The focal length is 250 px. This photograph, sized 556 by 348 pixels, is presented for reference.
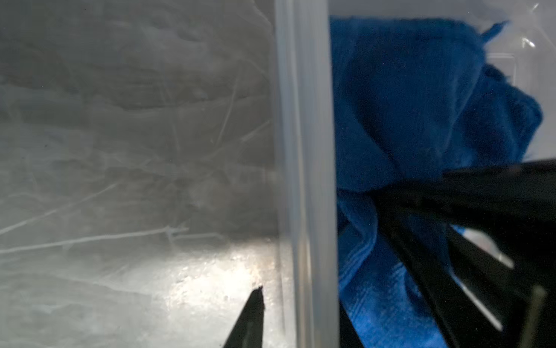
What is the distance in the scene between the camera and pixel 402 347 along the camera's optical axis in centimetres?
11.4

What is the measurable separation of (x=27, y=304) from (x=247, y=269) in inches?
3.44

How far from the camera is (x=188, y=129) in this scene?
0.365 feet

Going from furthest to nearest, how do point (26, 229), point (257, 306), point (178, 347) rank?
point (178, 347) → point (26, 229) → point (257, 306)

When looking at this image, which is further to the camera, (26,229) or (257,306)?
(26,229)

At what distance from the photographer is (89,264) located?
0.376 ft

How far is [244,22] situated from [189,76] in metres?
0.03

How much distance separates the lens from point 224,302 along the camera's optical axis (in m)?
0.13

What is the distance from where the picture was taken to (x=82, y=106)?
103mm

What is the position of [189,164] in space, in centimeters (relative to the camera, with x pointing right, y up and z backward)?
(-3.8, 0.4, -11.4)

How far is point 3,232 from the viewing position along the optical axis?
0.350 feet

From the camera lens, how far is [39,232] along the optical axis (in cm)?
10.9

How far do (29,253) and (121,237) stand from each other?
0.03 m

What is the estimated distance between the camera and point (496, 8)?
0.12 m

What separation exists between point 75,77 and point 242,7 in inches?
2.75

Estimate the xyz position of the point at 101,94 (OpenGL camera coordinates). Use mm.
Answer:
(-69, 29, -103)

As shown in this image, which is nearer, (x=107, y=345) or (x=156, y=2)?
(x=156, y=2)

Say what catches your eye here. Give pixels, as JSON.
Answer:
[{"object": "rectangular lunch box", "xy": [301, 87]}]
